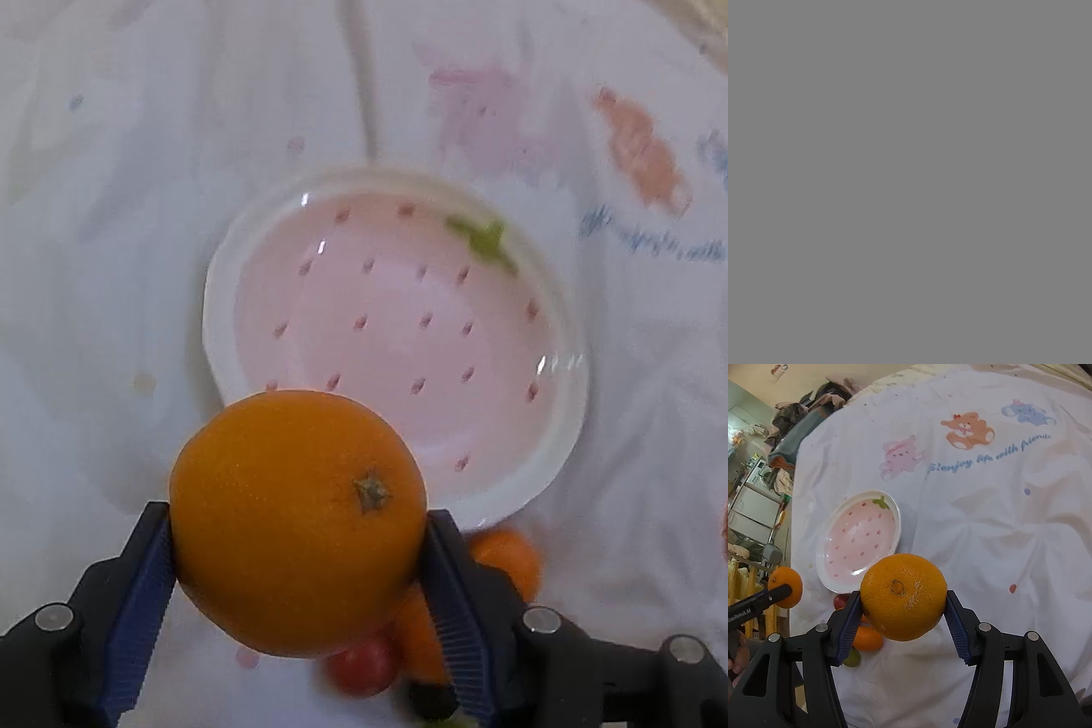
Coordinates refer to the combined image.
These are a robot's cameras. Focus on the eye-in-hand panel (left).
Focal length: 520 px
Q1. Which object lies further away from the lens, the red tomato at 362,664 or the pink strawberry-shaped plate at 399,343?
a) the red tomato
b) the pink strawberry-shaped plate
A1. b

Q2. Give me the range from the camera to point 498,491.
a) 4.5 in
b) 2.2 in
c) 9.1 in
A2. c

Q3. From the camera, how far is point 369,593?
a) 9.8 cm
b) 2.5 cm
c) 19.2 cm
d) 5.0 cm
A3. a

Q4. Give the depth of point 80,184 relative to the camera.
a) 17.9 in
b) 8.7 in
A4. b

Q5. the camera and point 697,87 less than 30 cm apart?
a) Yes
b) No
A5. b

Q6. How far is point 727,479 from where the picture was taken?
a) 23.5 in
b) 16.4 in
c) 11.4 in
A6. c

